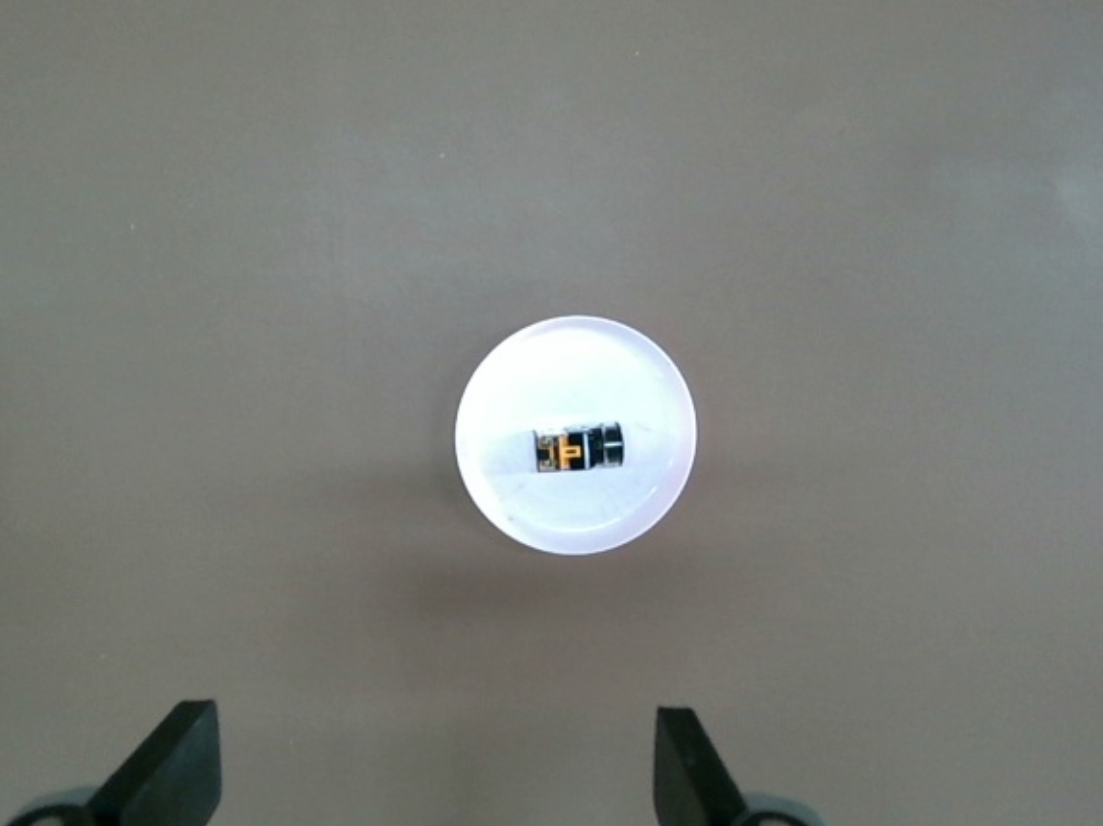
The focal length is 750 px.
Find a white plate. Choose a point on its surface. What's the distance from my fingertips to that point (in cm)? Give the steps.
Where the fingertips would meet: at (443, 725), depth ≈ 16.4 cm
White plate: at (567, 373), depth ≈ 57.9 cm
Ahead = object depth − fingertip depth = 57.9 − 16.4 = 41.5 cm
Right of the fingertips ≈ 6.9 cm
Down from the fingertips ≈ -12.3 cm
Straight-line distance = √(ahead² + right² + down²) = √(41.5² + 6.9² + (-12.3)²) = 43.8 cm
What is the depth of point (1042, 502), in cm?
59.9
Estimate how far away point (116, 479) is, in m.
0.59
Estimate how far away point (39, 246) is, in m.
0.56
